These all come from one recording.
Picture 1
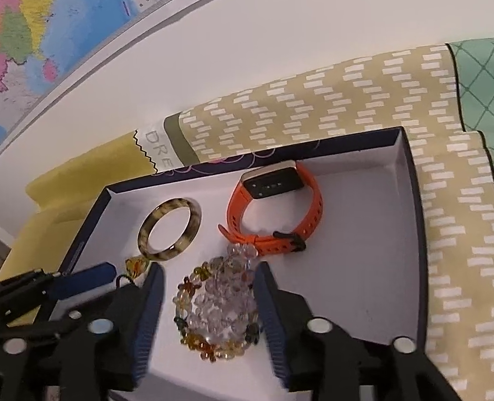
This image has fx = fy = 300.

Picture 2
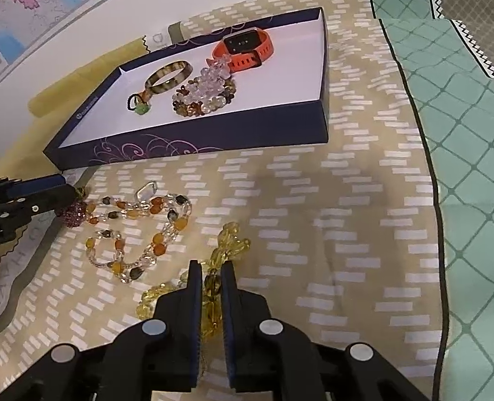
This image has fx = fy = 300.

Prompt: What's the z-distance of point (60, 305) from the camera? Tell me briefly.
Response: Along the camera's viewing axis, point (60, 305) is 0.161 m out.

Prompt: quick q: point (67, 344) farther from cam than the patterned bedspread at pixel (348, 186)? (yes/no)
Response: No

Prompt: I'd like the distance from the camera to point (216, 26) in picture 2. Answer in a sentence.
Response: Point (216, 26) in picture 2 has a depth from the camera of 0.362 m.

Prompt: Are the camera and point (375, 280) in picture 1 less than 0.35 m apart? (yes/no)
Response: Yes

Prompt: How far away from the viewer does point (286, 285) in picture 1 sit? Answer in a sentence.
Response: Point (286, 285) in picture 1 appears at a camera distance of 0.168 m.

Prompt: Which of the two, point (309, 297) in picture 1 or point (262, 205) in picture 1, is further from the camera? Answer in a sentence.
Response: Of point (309, 297) in picture 1 and point (262, 205) in picture 1, the one farther from the camera is point (262, 205) in picture 1.

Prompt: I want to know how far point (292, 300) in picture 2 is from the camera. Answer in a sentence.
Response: The distance between the lens and point (292, 300) in picture 2 is 0.122 m.

